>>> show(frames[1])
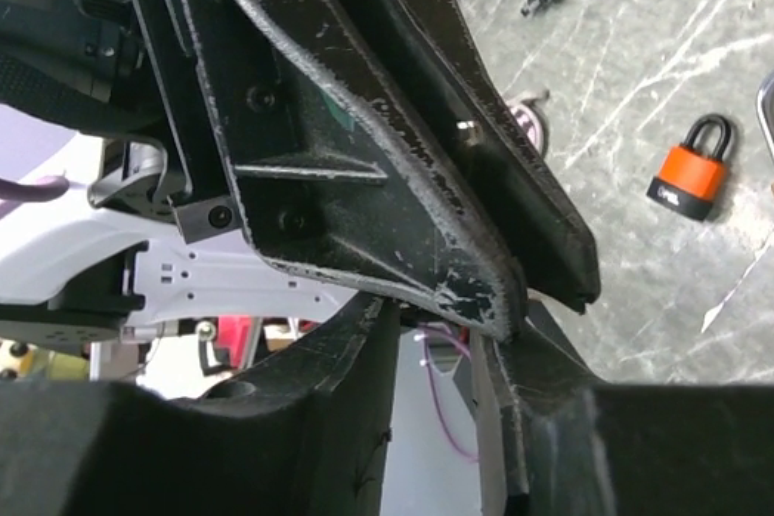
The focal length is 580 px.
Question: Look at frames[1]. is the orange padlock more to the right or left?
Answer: Right.

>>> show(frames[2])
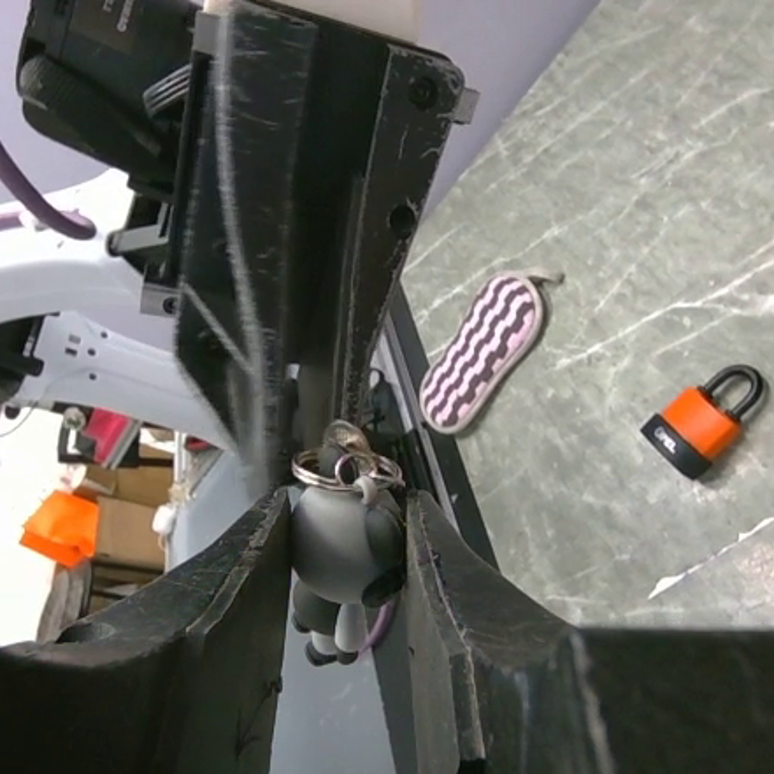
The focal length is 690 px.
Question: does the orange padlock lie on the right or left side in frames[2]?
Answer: Right.

